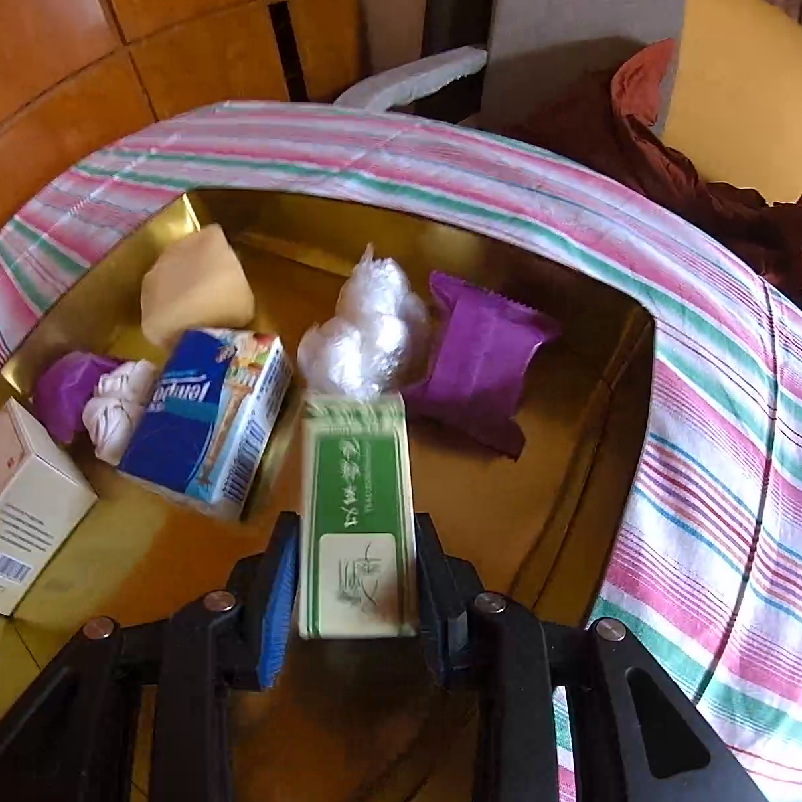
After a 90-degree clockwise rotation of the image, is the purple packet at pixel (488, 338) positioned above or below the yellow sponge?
below
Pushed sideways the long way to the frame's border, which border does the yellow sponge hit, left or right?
right
